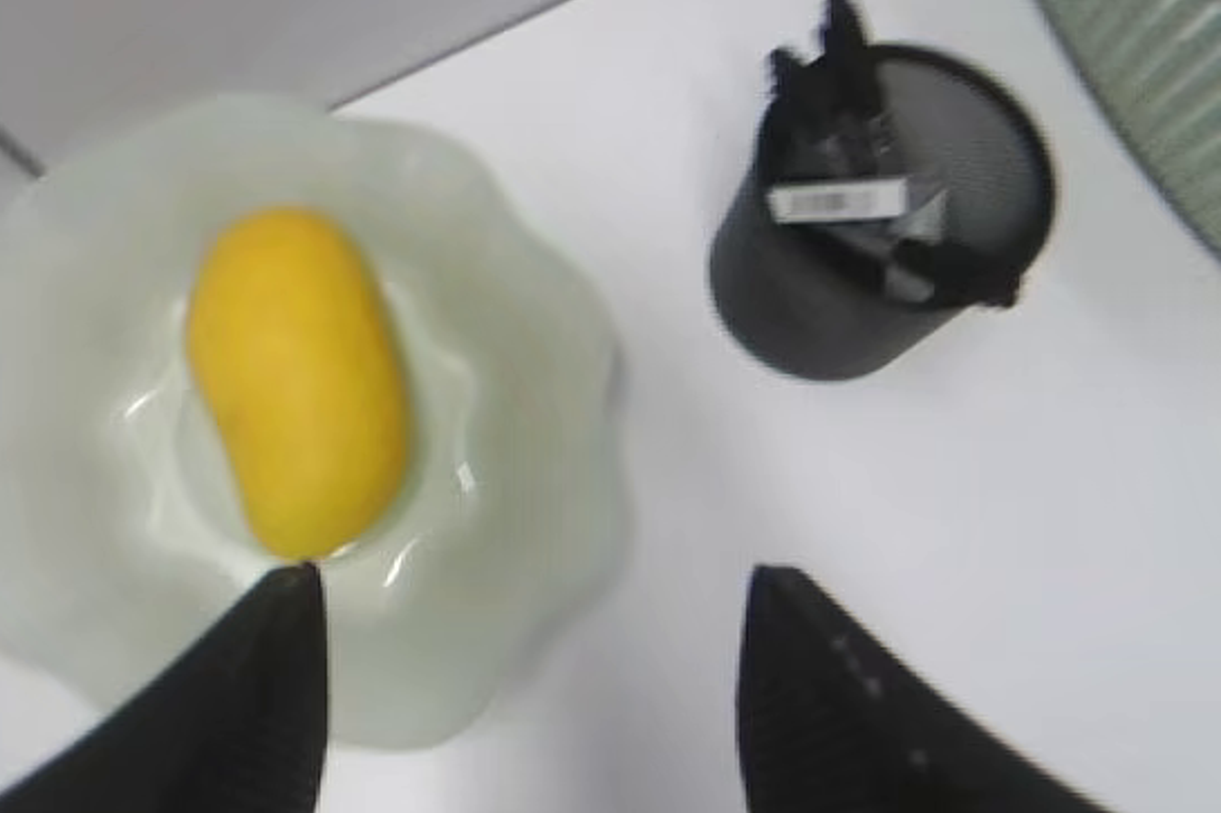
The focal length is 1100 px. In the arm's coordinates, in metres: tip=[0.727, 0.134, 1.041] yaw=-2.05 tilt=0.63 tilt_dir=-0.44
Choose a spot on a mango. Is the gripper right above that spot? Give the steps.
Mango: pixel (292, 354)
Going straight down, the gripper lands at: (530, 654)
Error right in the image ≈ -0.074 m
Error up in the image ≈ 0.088 m
Image right, in the arm's axes = (cos(yaw), sin(yaw)) = (cos(-2.05), sin(-2.05)) = (-0.461, -0.887)
Image up, in the arm's axes = (-sin(yaw), cos(yaw)) = (0.887, -0.461)
Move = error right × image right + error up × image up = -0.074 × (-0.461, -0.887) + 0.088 × (0.887, -0.461) = (0.112, 0.025) m
New position = tip + move = (0.727, 0.134) + (0.112, 0.025) = (0.839, 0.159) m
Distance to move = √(0.112² + 0.025²) = 0.115 m
Lined up (within 0.02 m)? 0.115 ≥ 0.02, so no
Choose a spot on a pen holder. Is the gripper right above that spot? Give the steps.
Pen holder: pixel (821, 323)
Going straight down, the gripper lands at: (530, 654)
Error right in the image ≈ 0.087 m
Error up in the image ≈ 0.098 m
Image right, in the arm's axes = (cos(yaw), sin(yaw)) = (cos(-2.05), sin(-2.05)) = (-0.461, -0.887)
Image up, in the arm's axes = (-sin(yaw), cos(yaw)) = (0.887, -0.461)
Move = error right × image right + error up × image up = 0.087 × (-0.461, -0.887) + 0.098 × (0.887, -0.461) = (0.047, -0.122) m
New position = tip + move = (0.727, 0.134) + (0.047, -0.122) = (0.774, 0.012) m
Distance to move = √(0.047² + (-0.122)²) = 0.131 m
Lined up (within 0.02 m)? 0.131 ≥ 0.02, so no
